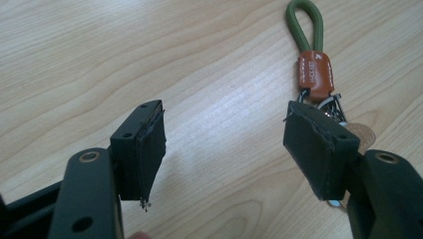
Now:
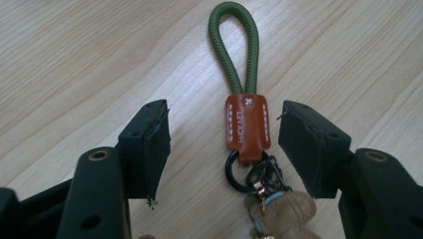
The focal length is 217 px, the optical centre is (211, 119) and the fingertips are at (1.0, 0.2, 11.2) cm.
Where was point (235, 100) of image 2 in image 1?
[308, 54]
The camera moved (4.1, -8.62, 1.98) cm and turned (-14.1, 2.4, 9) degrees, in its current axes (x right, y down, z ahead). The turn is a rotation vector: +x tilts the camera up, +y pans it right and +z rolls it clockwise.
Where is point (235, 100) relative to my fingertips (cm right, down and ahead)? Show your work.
Match in image 1: (308, 54)
Lens distortion: small
Without the rotation = (308, 54) rotated by (14.1, -2.4, -9) degrees = (291, -24)
Shift in y = -24 - 100 = -124 px
Pixels from centre = -24 - 119 = -143 px
Depth = (focal length · move down - pixels from centre · move ahead) / shift = (217 · (-8.62) - (-143) · 1.98) / (-124) = (-1870.54 - (-283.14)) / (-124) = -1587.4 / (-124) = 12.8 cm
Right of the camera = (x - centre x) · depth / focal length = (235 - 211) · 12.8 / 217 = 1.4 cm
Down from the camera = (y - centre y) · depth / focal length = (100 - 119) · 12.8 / 217 = -1.1 cm
From the fingertips = (right, down, depth) - fingertips = (1.4, -1.1, 12.8) - (1.0, 0.2, 11.2) = (0.4, -1.3, 1.6) cm
Between the fingers? no
